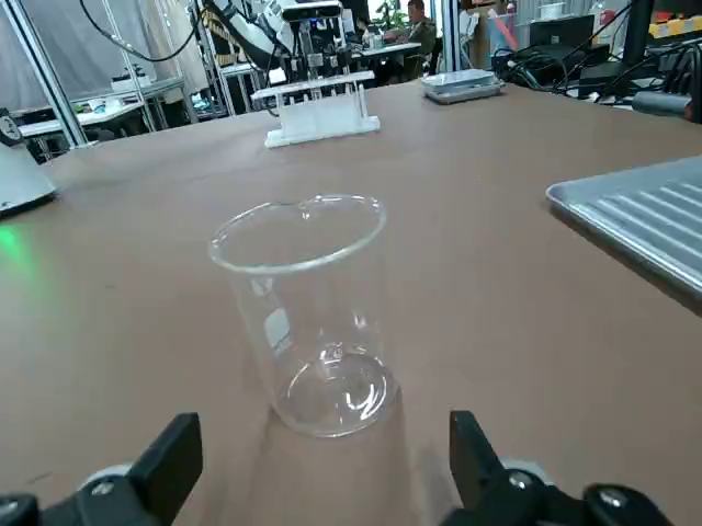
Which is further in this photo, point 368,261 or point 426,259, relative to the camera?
point 426,259

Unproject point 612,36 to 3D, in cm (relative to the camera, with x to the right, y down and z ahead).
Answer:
(64.2, -56.4, 103.9)

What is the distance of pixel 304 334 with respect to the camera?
207 mm

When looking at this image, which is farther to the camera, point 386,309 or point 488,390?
point 386,309

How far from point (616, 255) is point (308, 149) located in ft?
1.828

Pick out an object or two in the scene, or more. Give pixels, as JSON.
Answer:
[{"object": "beaker", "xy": [313, 318]}]

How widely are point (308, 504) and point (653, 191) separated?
0.383 m

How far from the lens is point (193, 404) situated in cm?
23.7

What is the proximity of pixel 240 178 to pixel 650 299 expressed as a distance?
1.814ft

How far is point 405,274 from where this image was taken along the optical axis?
1.060 feet

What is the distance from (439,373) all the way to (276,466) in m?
0.095

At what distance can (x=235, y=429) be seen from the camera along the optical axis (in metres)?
0.217

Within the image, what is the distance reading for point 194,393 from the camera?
0.245 metres

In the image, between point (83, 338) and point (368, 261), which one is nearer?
point (368, 261)

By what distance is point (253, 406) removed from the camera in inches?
9.05

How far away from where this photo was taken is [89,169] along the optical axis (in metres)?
0.948

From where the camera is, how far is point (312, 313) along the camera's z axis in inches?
7.84

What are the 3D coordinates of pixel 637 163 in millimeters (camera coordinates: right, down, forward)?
(298, -106, 440)
